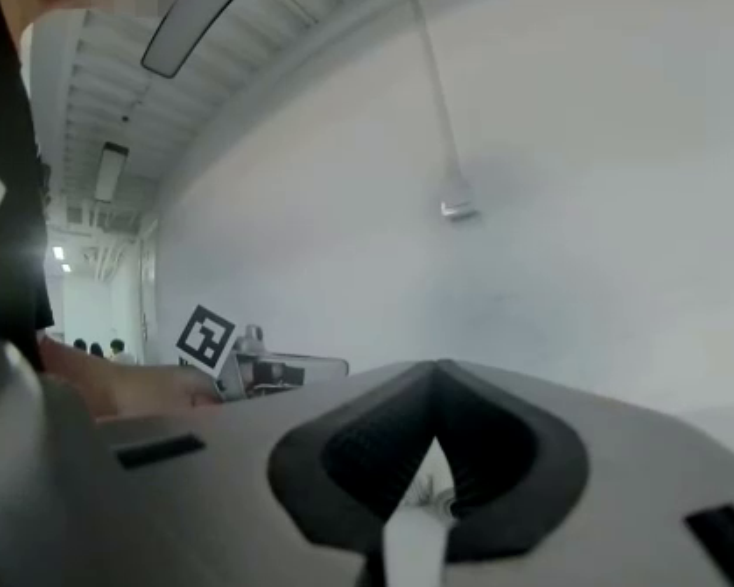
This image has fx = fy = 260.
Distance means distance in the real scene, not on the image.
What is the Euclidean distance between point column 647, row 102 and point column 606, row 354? approximately 649 mm
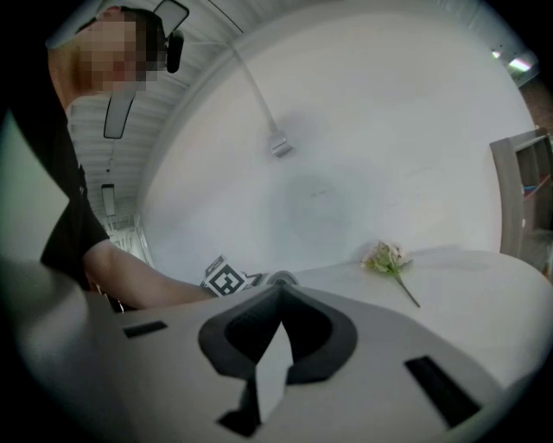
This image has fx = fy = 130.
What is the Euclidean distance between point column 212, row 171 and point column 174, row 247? approximately 1043 mm
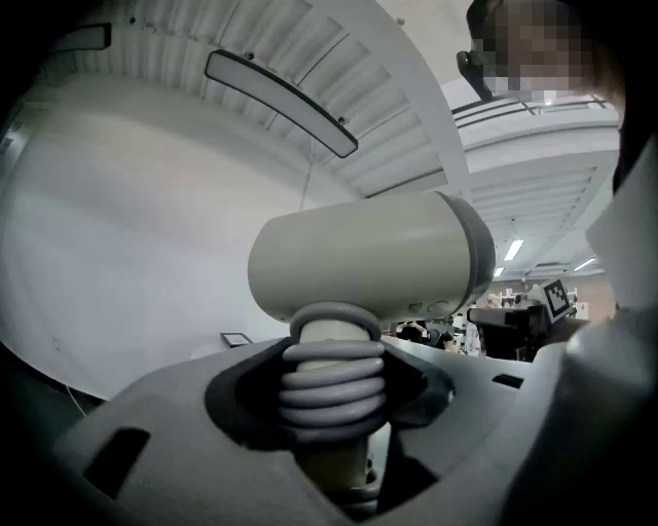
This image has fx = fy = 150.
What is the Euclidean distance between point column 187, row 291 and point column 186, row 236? approximately 354 mm
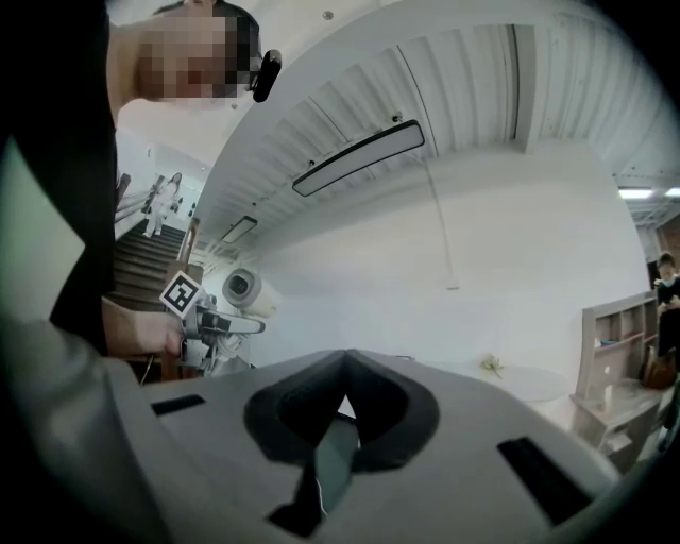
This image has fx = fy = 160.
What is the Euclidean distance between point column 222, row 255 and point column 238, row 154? approximately 3103 mm
